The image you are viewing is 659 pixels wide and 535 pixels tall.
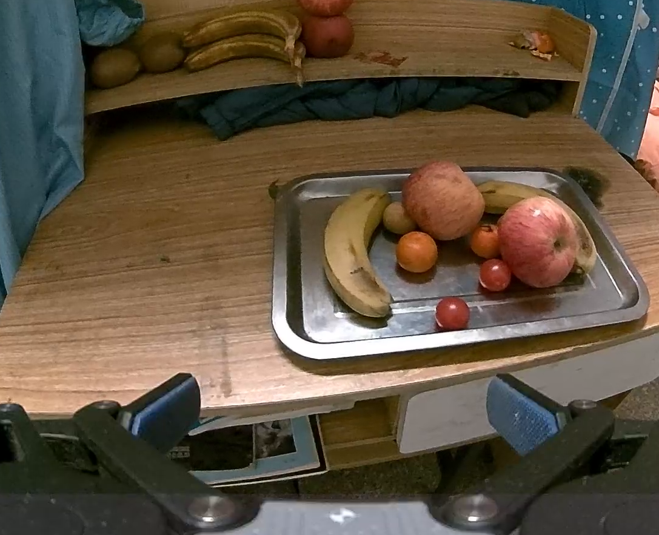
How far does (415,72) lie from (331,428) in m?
0.41

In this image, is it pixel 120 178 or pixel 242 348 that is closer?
pixel 242 348

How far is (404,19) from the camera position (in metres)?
0.54

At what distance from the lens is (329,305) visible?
0.33 metres

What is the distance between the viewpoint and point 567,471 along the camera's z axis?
0.219ft

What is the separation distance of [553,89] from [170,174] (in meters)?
0.52

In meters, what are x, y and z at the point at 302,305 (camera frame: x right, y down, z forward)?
(-0.020, 0.028, 0.330)

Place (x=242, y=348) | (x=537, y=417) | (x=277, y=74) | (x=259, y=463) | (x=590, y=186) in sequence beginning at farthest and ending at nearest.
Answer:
1. (x=277, y=74)
2. (x=590, y=186)
3. (x=259, y=463)
4. (x=242, y=348)
5. (x=537, y=417)

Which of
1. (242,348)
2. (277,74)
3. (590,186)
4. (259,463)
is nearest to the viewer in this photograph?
(242,348)

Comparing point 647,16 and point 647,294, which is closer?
point 647,294

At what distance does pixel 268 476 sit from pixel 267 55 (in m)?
0.47

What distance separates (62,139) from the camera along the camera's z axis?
42.9 cm

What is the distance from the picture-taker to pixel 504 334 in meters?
0.29

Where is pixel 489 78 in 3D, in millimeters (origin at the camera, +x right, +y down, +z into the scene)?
(207, -248, 524)

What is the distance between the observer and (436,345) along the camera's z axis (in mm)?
289

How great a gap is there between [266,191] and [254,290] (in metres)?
0.13

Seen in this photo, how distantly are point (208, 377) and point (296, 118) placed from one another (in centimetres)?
34.9

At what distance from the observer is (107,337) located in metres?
0.31

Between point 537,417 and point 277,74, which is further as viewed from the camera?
point 277,74

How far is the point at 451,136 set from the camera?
502 mm

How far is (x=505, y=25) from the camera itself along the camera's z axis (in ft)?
1.81

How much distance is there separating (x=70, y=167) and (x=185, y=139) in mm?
145

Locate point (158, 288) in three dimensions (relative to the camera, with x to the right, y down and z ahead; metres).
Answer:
(-0.138, 0.017, 0.346)
